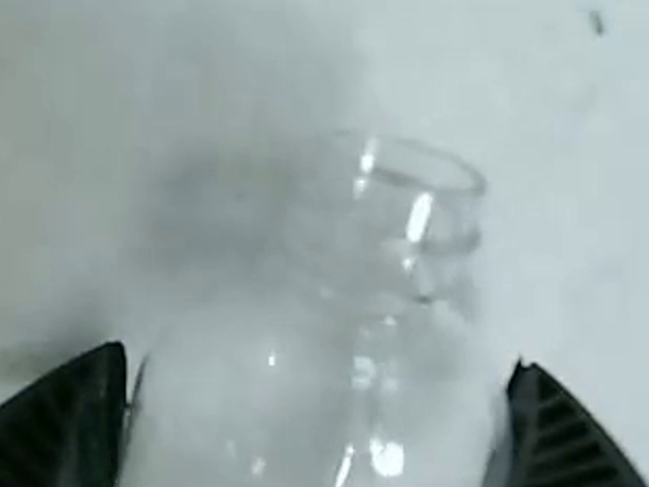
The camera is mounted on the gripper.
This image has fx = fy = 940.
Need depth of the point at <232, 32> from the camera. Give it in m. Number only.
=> 0.115
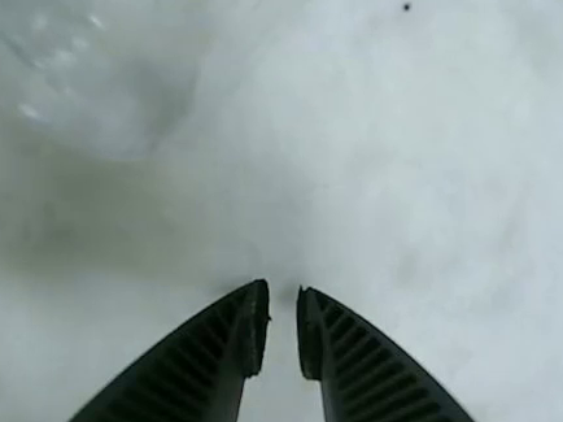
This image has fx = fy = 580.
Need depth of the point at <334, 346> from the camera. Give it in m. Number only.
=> 0.109
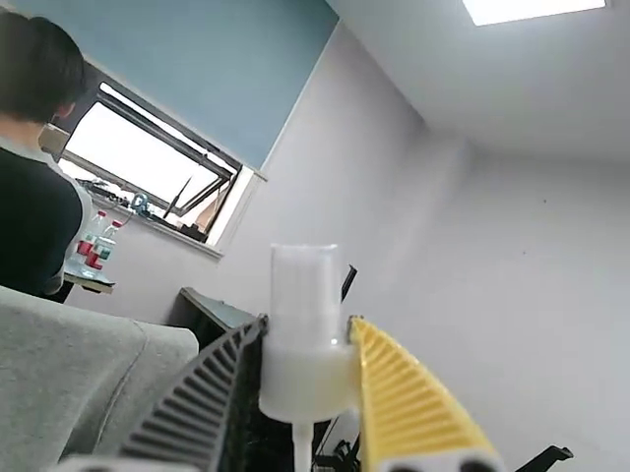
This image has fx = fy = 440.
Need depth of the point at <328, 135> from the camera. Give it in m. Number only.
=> 2.539
